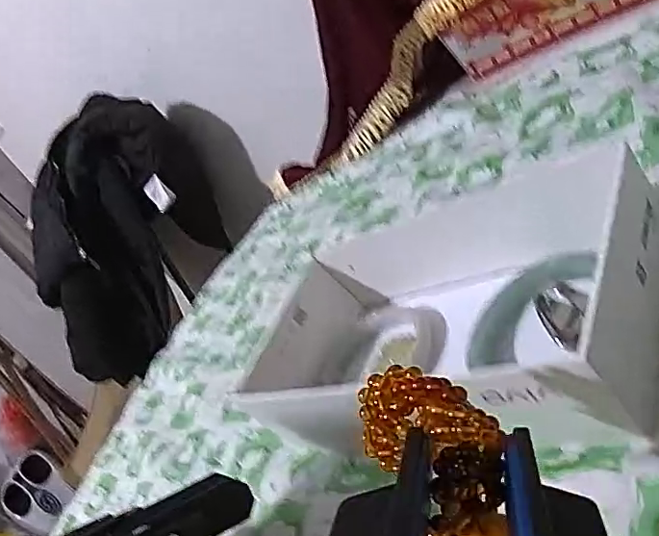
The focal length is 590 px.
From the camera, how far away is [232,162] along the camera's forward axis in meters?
1.207

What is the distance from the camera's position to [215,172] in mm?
1247

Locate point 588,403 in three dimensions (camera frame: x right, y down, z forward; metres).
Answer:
(0.070, 0.038, 0.149)

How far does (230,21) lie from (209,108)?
8.39 inches

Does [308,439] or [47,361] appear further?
[47,361]

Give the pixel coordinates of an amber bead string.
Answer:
(414,404)

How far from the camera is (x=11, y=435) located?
2440mm

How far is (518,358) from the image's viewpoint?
21.7 centimetres

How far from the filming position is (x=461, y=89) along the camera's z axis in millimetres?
584

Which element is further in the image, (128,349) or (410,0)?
(128,349)

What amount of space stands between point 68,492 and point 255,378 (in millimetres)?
2562

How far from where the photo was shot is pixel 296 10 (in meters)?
0.882

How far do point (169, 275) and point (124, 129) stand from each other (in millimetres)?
301

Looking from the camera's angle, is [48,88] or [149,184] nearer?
[149,184]

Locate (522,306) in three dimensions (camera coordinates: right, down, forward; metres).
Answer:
(0.080, 0.016, 0.236)

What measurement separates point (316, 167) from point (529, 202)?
0.503 metres

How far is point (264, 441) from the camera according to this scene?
318 mm

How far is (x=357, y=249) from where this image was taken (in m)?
0.303
